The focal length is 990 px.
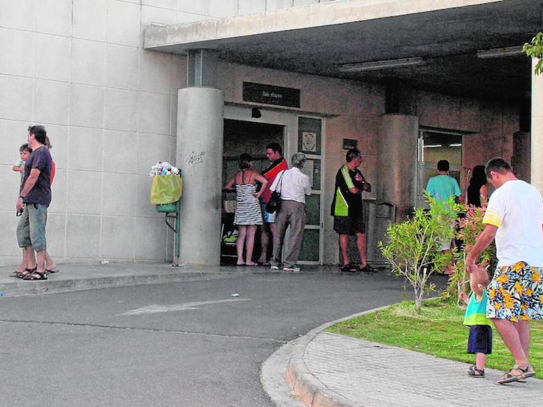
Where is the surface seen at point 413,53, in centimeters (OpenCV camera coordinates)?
(252, -267, 1770)

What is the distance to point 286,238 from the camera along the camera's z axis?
62.9ft

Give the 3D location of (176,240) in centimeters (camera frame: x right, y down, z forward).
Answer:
(-164, 63, 1719)

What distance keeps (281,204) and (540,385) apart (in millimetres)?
9948

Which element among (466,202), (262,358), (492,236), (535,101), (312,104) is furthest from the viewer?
(312,104)

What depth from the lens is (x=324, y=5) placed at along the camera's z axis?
15095 mm

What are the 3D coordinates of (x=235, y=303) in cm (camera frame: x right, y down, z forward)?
(-45, 123, 1223)

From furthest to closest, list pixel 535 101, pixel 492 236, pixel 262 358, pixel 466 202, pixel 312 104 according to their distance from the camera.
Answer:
pixel 312 104 → pixel 466 202 → pixel 535 101 → pixel 262 358 → pixel 492 236

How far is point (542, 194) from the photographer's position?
41.8ft

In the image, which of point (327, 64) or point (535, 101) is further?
point (327, 64)

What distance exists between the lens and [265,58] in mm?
18095

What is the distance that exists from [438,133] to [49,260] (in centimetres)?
1141

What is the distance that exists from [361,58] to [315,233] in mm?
3925

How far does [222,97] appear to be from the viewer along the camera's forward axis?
1743 cm

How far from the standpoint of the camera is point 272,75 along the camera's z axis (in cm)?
1917

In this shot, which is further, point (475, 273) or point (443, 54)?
point (443, 54)

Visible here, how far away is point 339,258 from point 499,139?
584 cm

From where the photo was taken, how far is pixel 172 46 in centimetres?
1716

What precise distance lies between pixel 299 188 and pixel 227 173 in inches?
186

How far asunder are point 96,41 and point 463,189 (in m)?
10.5

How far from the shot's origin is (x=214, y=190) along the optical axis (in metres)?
17.2

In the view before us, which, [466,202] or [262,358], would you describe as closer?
[262,358]

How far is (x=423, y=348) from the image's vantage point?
904 cm
